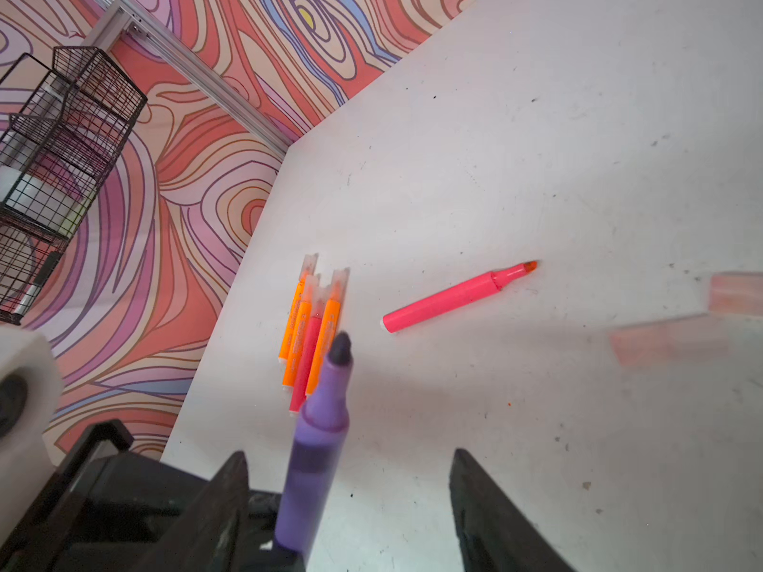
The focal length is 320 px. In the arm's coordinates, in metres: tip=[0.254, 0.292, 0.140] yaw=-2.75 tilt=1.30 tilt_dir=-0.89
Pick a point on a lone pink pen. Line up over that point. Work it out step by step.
Lone pink pen: at (454, 297)
Spot straight below the gripper: (339, 467)
Error right in the image ≈ 0.002 m
Error up in the image ≈ 0.121 m
Image right, in the arm's axes = (cos(yaw), sin(yaw)) = (cos(-2.75), sin(-2.75)) = (-0.924, -0.382)
Image up, in the arm's axes = (-sin(yaw), cos(yaw)) = (0.382, -0.924)
Move = error right * image right + error up * image up = 0.002 * (-0.924, -0.382) + 0.121 * (0.382, -0.924) = (0.044, -0.113) m
New position = tip + move = (0.254, 0.292) + (0.044, -0.113) = (0.298, 0.179) m
Distance to move = sqrt(0.044^2 + (-0.113)^2) = 0.121 m
Lined up before the move (within 0.02 m)? 0.121 >= 0.02, so no
